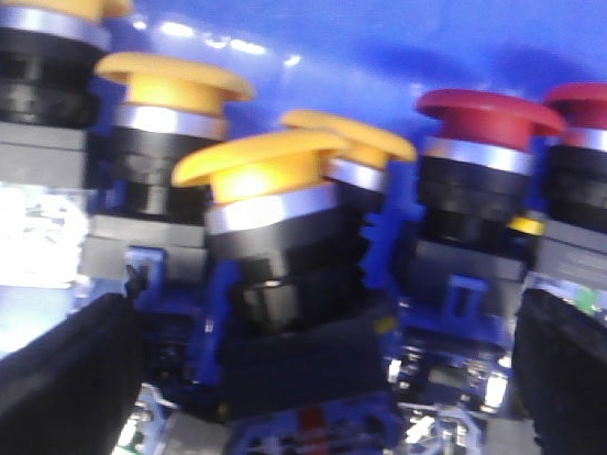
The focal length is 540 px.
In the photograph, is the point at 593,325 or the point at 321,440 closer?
the point at 593,325

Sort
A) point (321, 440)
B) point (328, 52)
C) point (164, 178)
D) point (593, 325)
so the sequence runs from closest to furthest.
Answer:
point (593, 325)
point (321, 440)
point (164, 178)
point (328, 52)

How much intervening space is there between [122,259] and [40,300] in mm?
45

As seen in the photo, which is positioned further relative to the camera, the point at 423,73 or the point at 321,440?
the point at 423,73

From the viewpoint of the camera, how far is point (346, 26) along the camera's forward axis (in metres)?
0.16

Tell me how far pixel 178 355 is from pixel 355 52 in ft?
0.33

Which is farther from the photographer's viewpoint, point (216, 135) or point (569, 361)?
point (216, 135)

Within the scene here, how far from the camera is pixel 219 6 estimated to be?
161mm

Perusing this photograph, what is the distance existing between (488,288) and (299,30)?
94 mm

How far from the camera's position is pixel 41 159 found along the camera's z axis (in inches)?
5.22

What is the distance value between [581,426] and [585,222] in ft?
0.25

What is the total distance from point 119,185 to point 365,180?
61mm

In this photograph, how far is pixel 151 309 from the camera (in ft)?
0.43

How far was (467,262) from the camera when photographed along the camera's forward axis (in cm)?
13.3

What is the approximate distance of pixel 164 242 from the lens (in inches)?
5.11

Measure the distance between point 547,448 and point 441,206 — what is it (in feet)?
0.20

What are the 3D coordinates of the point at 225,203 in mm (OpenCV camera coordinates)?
(-16, -5, 114)

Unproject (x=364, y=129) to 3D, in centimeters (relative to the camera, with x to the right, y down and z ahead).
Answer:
(1.5, -2.4, 13.0)

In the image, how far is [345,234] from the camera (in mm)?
134

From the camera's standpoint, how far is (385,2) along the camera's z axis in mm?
164

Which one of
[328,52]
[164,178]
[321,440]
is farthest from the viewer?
[328,52]

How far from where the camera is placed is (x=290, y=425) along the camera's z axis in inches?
4.20

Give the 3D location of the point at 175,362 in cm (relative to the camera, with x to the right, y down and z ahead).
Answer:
(-3.1, 3.2, 13.4)
